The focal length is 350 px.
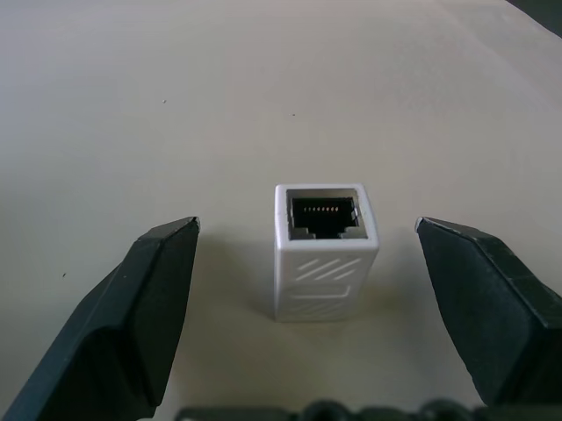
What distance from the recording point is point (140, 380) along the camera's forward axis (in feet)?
0.208

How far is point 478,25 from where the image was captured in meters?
0.209

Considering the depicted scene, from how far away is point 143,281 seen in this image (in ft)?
0.208

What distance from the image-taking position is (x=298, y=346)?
0.089m

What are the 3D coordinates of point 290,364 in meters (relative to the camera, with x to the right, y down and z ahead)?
(0.002, 0.038, 0.086)

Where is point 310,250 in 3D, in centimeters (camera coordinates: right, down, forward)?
(0.6, 0.8, 7.5)

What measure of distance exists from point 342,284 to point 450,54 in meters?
0.166

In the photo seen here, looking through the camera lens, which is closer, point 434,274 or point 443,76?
point 434,274

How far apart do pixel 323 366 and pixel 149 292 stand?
0.048m

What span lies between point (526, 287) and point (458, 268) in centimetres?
1.7

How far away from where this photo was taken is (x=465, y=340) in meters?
0.076

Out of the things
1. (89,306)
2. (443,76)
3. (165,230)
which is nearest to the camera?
(89,306)

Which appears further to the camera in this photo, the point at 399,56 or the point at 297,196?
the point at 399,56

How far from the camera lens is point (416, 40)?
0.194 metres

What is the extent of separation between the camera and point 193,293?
9.4 centimetres

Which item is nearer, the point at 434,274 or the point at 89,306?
the point at 89,306

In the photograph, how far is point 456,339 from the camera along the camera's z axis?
0.260ft

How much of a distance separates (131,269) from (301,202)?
4.1cm

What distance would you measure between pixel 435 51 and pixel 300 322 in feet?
0.565

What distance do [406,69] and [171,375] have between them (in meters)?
0.172

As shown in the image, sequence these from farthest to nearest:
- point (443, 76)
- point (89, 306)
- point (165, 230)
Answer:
point (443, 76), point (165, 230), point (89, 306)

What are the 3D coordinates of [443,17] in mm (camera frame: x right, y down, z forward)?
(100, -119, 211)

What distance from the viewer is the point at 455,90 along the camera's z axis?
6.60 inches
